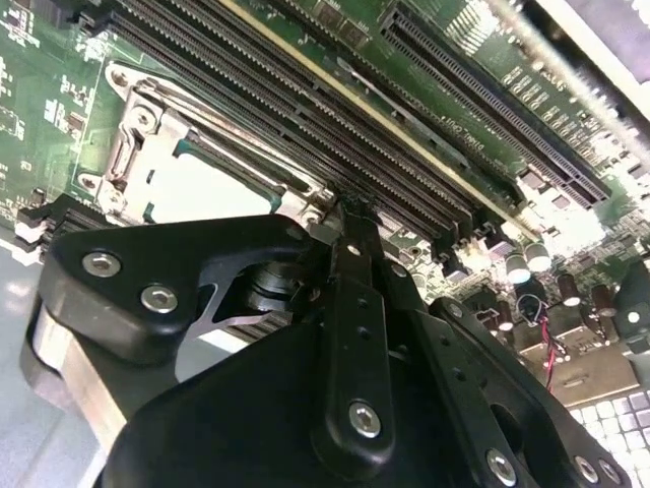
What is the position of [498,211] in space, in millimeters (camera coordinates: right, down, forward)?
(58, -10, 134)

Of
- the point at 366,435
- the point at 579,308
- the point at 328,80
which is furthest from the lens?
the point at 579,308

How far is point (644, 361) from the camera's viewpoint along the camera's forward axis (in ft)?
0.49

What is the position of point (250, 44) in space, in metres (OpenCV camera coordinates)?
(-0.021, -0.058, 0.117)

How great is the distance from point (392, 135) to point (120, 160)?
3.94 inches

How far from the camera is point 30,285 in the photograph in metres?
0.19

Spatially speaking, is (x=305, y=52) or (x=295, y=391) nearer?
(x=295, y=391)

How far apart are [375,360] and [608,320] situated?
0.462ft

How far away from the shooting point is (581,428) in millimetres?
86

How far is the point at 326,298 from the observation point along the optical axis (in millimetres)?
96

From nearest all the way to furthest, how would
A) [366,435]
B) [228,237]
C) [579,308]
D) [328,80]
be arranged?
[366,435]
[228,237]
[328,80]
[579,308]

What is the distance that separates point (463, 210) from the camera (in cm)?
14.5

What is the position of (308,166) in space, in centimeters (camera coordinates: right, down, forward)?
(-0.5, -2.7, 14.5)

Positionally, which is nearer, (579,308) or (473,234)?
(473,234)

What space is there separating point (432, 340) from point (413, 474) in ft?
0.10

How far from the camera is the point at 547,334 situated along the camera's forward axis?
171 mm

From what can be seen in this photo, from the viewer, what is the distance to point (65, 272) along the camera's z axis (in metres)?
0.07

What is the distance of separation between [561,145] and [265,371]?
0.354ft

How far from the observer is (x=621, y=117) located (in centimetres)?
4.9

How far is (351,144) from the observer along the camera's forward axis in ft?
0.44

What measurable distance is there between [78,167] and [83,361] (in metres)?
0.12

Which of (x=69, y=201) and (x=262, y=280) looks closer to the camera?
(x=262, y=280)

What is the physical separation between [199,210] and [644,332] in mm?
177
